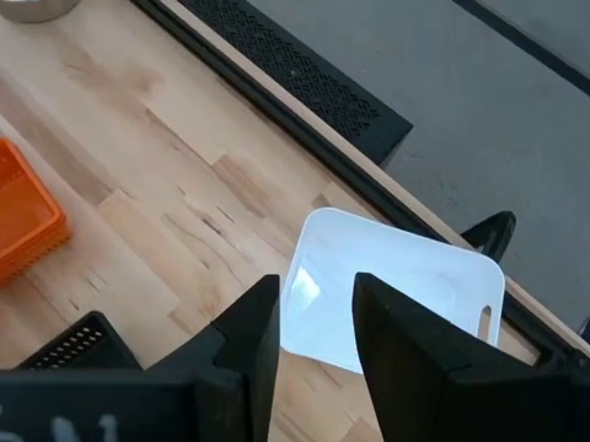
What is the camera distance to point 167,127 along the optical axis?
1.583 ft

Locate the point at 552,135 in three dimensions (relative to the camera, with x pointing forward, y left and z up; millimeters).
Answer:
(1505, -956, 317)

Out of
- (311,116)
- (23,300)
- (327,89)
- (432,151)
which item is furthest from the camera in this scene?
(432,151)

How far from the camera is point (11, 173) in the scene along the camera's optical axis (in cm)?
42.4

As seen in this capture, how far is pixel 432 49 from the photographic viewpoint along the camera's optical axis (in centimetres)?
159.2

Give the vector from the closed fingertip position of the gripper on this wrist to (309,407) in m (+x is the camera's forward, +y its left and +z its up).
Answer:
(0.286, -0.008, -0.167)

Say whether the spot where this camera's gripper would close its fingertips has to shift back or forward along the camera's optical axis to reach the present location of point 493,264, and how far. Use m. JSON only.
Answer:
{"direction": "forward", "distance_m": 0.265}

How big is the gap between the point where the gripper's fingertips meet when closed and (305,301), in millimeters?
320

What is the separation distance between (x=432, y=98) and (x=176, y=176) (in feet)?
4.28

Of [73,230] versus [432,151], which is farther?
[432,151]

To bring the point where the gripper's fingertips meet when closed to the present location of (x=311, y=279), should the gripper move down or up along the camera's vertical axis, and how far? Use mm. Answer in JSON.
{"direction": "down", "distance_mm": 44}

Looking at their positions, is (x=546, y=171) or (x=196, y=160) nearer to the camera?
(x=196, y=160)

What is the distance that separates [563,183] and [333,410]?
4.683 ft

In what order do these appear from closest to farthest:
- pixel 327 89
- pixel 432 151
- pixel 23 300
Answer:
pixel 23 300 < pixel 327 89 < pixel 432 151

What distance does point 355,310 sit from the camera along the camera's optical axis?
102 mm

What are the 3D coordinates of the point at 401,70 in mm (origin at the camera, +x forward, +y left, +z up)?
(1546, -408, 580)

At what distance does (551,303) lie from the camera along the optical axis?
1293 mm

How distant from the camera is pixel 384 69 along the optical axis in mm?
1541

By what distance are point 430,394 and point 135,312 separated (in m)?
0.40

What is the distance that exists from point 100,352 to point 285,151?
30.0cm

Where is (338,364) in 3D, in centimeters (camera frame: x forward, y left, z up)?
(39.2, -4.3, -14.1)

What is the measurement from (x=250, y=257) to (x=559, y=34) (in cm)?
187.1

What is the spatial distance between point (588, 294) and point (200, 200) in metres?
1.39

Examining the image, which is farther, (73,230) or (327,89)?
(327,89)

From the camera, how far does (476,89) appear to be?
1.55 meters

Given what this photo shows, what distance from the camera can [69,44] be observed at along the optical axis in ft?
1.67

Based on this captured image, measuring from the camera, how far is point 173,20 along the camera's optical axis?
0.52 metres
